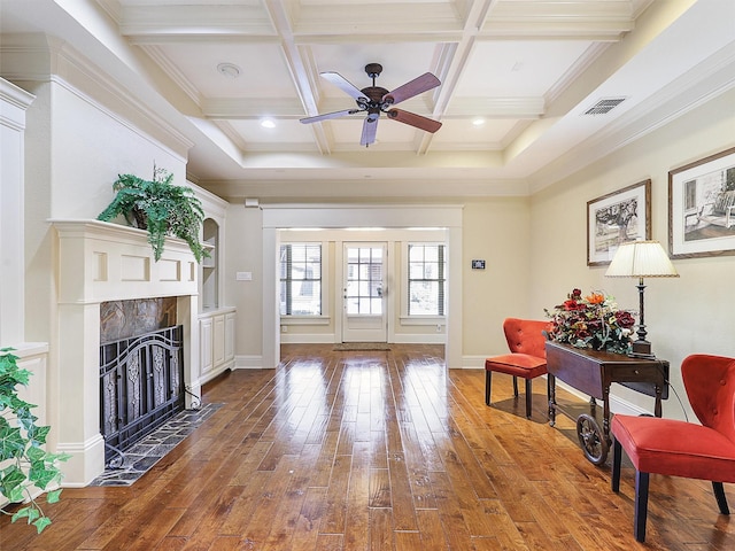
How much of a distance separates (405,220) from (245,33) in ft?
11.0

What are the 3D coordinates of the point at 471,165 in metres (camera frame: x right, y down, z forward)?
(1.28, -1.35, 4.67)

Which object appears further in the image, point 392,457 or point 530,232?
point 530,232

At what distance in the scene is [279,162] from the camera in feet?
15.3

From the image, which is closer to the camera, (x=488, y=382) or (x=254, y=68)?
(x=254, y=68)

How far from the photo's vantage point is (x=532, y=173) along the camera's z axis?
4969 mm

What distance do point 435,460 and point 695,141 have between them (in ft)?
9.33

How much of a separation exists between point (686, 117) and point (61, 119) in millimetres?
4104

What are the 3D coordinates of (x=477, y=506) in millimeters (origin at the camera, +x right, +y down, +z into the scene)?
(606, 1278, 2090)

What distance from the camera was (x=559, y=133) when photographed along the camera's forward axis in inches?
142

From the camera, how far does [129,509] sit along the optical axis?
2.06m

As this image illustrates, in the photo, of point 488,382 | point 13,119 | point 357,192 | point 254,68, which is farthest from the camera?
point 357,192

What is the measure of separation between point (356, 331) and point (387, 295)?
3.04 feet

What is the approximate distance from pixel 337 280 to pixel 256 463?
4.95m

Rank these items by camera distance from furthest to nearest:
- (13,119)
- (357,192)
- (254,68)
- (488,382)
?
1. (357,192)
2. (488,382)
3. (254,68)
4. (13,119)

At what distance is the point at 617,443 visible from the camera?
219cm

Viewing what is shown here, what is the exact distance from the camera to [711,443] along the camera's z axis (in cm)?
183

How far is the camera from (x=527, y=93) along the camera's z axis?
331cm

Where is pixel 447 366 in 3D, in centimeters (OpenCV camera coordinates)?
(113, 129, 536)

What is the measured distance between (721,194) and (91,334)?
4055 millimetres

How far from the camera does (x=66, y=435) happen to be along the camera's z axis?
2.26 meters

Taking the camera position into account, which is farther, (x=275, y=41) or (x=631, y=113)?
(x=631, y=113)

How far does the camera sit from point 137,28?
235cm
